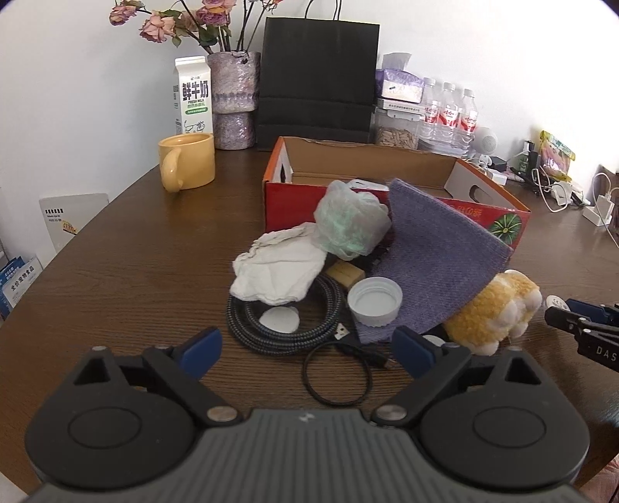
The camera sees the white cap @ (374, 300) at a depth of 8 in.
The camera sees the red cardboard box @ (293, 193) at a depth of 11 in.
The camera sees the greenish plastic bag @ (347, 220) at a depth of 9 in.
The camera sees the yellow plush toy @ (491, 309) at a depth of 7 in.
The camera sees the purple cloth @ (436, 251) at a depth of 8 in.
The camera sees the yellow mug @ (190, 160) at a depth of 16 in.
